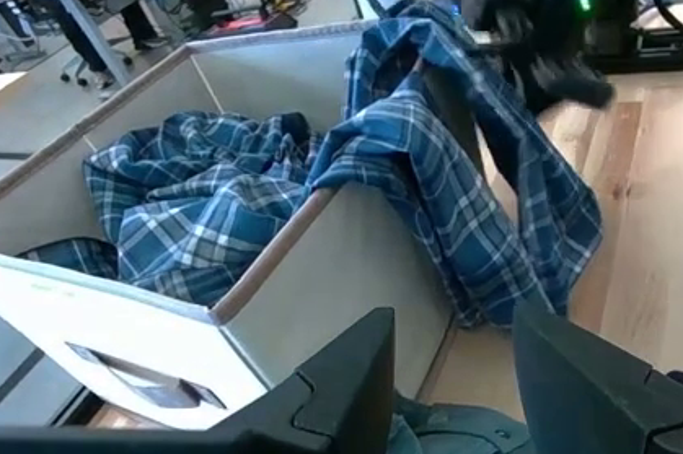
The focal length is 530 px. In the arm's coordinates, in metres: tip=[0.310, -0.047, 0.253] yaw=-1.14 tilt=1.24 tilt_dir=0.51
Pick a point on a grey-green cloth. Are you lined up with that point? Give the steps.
Grey-green cloth: at (444, 445)
Going straight down, the gripper lands: below the picture
Error right in the picture ≈ -0.033 m
Error up in the picture ≈ 0.075 m
Picture right, in the arm's axes = (cos(yaw), sin(yaw)) = (cos(-1.14), sin(-1.14)) = (0.418, -0.909)
Picture up, in the arm's axes = (-sin(yaw), cos(yaw)) = (0.909, 0.418)
Move = error right × picture right + error up × picture up = -0.033 × (0.418, -0.909) + 0.075 × (0.909, 0.418) = (0.054, 0.061) m
New position = tip + move = (0.310, -0.047) + (0.054, 0.061) = (0.364, 0.014) m
Length of the move = √(0.054² + 0.061²) = 0.081 m
Lined up (within 0.02 m)? 0.081 ≥ 0.02, so no
